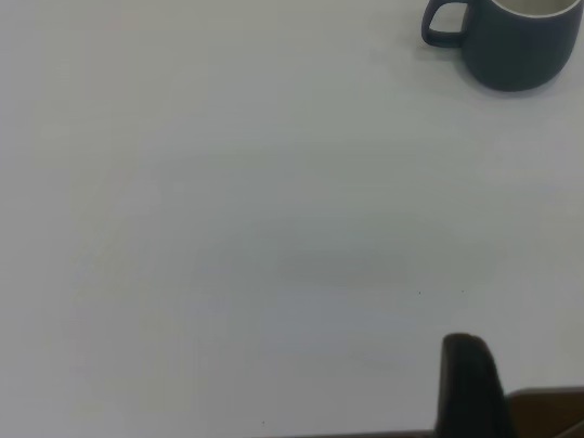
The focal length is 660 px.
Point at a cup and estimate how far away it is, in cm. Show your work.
Pixel: (521, 23)
Endpoints: (422, 26), (579, 26)
Size in pixels = 579 - 422 = 157 px
Physical size ~ 12.8 cm
Depth = focal length * physical size / size in pixels = 660 * 12.8 / 157 = 53.8 cm
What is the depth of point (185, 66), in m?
0.59
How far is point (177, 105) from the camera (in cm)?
57.0
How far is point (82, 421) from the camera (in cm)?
46.4
